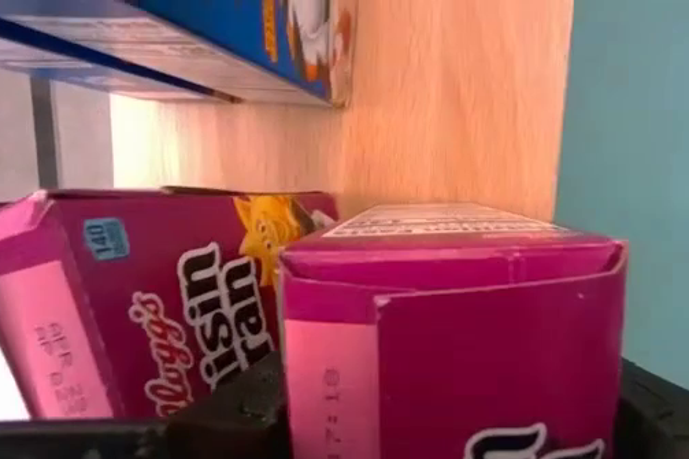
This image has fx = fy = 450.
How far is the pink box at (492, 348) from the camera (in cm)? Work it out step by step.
True span ≈ 4.2 cm
Opposite edges: (282, 348), (621, 348)
Apparent span = 621 − 282 = 339 px
Distance from the camera = focal length × true span / apparent span = 450 × 4.2 / 339 = 5.6 cm
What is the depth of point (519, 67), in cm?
15.5
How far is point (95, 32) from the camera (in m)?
0.093
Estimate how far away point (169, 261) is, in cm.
8.5
